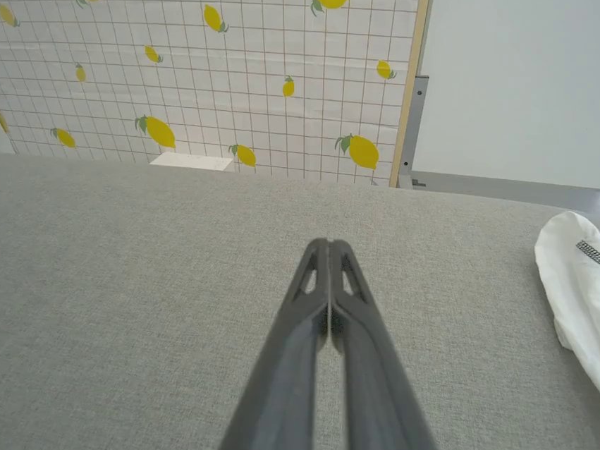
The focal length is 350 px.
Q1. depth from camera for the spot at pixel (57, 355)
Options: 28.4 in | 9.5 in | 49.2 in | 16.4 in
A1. 9.5 in

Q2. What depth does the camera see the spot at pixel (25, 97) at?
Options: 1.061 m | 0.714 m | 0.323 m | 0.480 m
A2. 1.061 m

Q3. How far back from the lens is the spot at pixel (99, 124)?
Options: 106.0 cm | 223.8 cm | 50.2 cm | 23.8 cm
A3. 106.0 cm

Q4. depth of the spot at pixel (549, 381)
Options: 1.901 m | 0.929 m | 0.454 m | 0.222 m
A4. 0.222 m

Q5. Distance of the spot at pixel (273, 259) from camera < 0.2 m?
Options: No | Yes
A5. No

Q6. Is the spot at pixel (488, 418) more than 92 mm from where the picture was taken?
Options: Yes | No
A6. Yes

